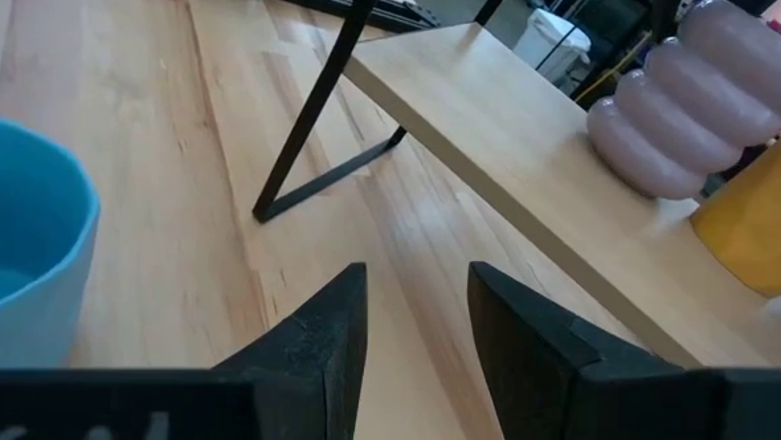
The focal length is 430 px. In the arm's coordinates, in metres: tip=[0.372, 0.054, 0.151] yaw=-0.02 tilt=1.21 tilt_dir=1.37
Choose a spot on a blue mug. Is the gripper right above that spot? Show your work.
Blue mug: pixel (16, 228)
Where the gripper would land: below the image
Offset right in the image ≈ -0.138 m
Offset up in the image ≈ 0.067 m
Image right, in the arm's axes = (cos(yaw), sin(yaw)) = (cos(-0.02), sin(-0.02)) = (1.000, -0.020)
Image up, in the arm's axes = (-sin(yaw), cos(yaw)) = (0.020, 1.000)
Move = offset right * image right + offset up * image up = -0.138 * (1.000, -0.020) + 0.067 * (0.020, 1.000) = (-0.137, 0.070) m
New position = tip + move = (0.372, 0.054) + (-0.137, 0.070) = (0.235, 0.124) m
Length of the move = sqrt((-0.137)^2 + 0.070^2) = 0.154 m
Lined up (within 0.02 m)? 0.154 >= 0.02, so no
